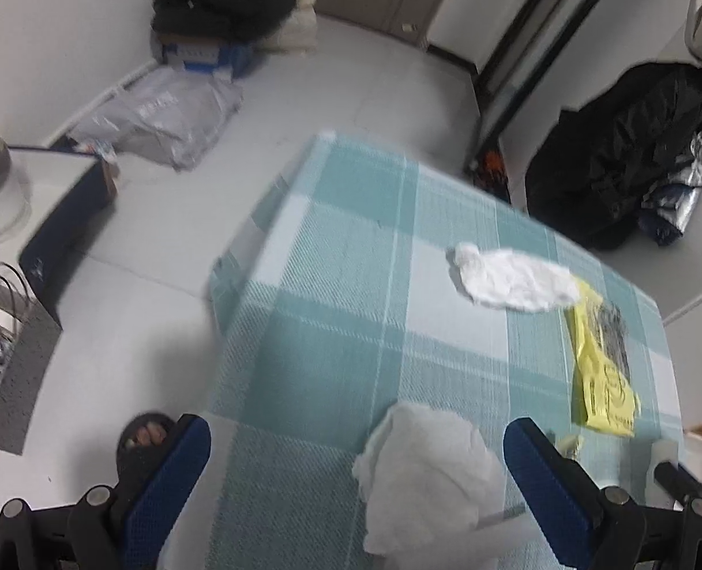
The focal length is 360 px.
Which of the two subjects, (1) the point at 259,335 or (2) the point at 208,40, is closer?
(1) the point at 259,335

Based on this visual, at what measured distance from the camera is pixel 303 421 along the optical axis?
0.143 meters

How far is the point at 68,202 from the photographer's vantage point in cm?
40.2

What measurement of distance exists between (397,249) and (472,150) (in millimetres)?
1079

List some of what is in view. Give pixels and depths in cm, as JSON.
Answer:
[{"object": "crumpled tissue", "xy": [424, 483], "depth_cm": 13.7}]

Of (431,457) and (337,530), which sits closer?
(337,530)

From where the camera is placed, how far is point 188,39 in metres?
0.848

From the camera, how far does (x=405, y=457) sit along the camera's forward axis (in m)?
0.140

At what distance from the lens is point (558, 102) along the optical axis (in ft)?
2.567

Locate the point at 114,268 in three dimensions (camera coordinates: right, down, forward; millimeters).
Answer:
(-443, -43, 561)

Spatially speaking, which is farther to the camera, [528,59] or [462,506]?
[528,59]

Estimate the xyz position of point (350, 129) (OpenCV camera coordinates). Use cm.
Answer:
(-0.3, -48.7, 103.3)

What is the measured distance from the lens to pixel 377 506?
0.411 feet

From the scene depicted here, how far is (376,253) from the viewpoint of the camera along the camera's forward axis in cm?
20.7

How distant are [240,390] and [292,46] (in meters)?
1.505

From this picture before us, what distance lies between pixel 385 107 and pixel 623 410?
124.7 centimetres

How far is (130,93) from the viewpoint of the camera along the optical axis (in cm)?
68.6

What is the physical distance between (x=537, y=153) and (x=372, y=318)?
0.644 metres
